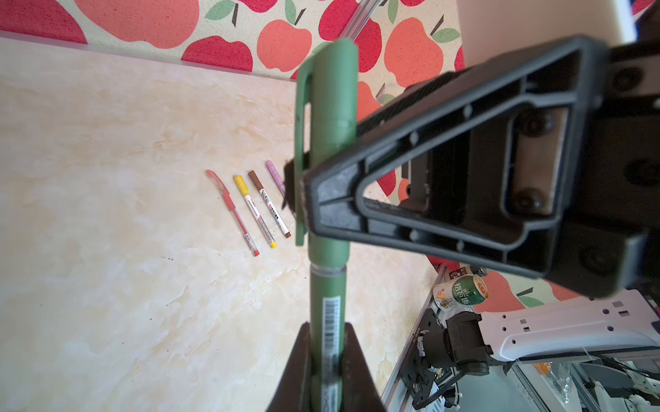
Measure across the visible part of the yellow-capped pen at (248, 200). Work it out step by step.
Physical size ~ 14.0 cm
Edge pixels: (236, 175), (273, 247)
Size in the image = sqrt((273 - 236)**2 + (247 - 175)**2) = 81 px
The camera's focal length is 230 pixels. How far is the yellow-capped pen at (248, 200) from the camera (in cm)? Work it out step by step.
Distance = focal length * physical size / size in the image = 230 * 14.0 / 81 = 39.8 cm
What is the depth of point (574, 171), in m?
0.066
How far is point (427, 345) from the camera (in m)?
0.467
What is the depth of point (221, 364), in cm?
28.5
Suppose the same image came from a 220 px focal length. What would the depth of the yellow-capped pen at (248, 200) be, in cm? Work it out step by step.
Distance = focal length * physical size / size in the image = 220 * 14.0 / 81 = 38.0 cm
